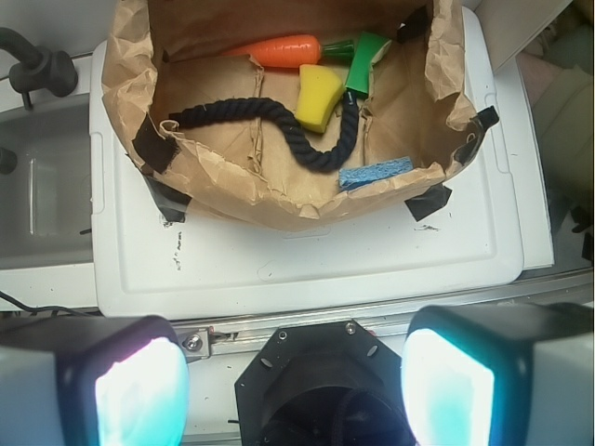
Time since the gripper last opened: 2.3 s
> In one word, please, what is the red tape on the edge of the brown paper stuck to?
Black
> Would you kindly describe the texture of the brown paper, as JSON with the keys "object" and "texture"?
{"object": "brown paper", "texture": "crinkled"}
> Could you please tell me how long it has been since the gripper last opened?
2.3 seconds
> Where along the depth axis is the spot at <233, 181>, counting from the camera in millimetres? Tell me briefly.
171 millimetres, roughly.
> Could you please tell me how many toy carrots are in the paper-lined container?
There is one toy carrot in the container.
